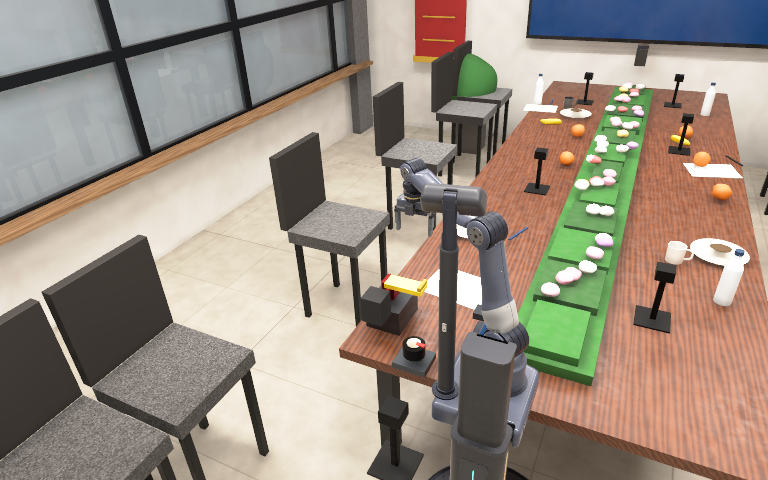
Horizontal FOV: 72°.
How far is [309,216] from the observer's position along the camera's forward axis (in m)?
3.43

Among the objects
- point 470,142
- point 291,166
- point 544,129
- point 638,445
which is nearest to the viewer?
point 638,445

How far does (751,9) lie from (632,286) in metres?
3.79

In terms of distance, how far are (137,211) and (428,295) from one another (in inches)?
105.15

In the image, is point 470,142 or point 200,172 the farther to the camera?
point 470,142

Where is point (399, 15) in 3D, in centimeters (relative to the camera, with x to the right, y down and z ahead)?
(18.4, -266.3, 628.1)

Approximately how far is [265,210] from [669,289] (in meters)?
3.58

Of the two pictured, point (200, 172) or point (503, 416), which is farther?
point (200, 172)

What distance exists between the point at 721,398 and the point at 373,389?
68.03 inches

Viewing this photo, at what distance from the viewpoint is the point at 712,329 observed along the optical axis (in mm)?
2206

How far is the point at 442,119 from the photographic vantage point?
5171 mm

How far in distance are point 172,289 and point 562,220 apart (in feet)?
9.23

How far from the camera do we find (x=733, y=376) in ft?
6.50

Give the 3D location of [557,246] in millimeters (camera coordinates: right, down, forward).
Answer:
(865, 32, 2640)

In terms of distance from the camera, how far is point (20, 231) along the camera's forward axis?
3.06 meters

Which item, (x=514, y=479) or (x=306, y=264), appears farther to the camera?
(x=306, y=264)

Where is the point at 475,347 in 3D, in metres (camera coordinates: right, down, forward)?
(0.245, 0.288, 1.419)

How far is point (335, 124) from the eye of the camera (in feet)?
21.06

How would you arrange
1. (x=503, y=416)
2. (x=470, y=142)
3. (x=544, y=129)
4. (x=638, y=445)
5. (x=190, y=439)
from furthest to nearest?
1. (x=470, y=142)
2. (x=544, y=129)
3. (x=190, y=439)
4. (x=638, y=445)
5. (x=503, y=416)

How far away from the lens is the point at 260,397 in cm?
301.6

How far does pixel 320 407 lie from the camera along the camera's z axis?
2935 millimetres

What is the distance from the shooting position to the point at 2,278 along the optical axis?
3.26m

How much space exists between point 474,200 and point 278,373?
7.277 feet
